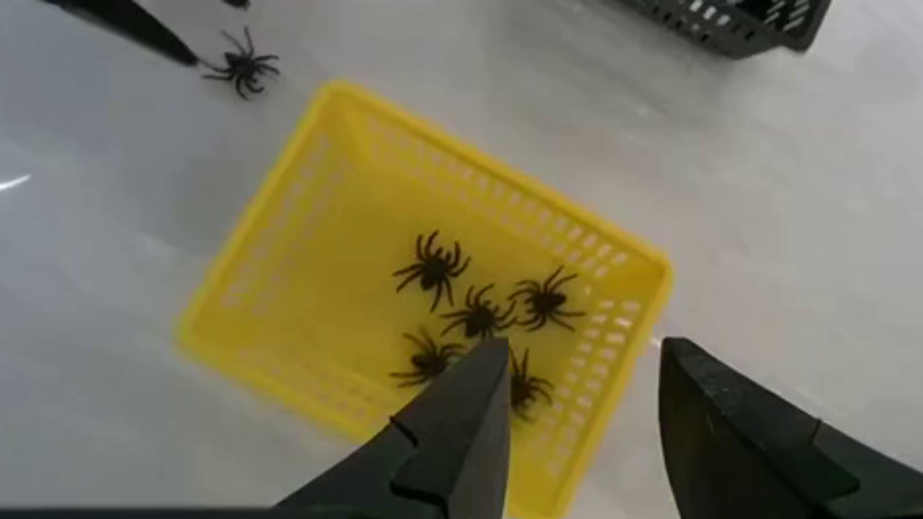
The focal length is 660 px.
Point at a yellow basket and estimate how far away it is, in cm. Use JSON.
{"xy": [297, 319], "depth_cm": 28.2}
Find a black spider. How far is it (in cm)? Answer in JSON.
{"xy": [435, 267], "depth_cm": 29.3}
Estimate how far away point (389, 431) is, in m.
0.074
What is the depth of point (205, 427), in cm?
27.6
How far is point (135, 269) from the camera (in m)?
0.279
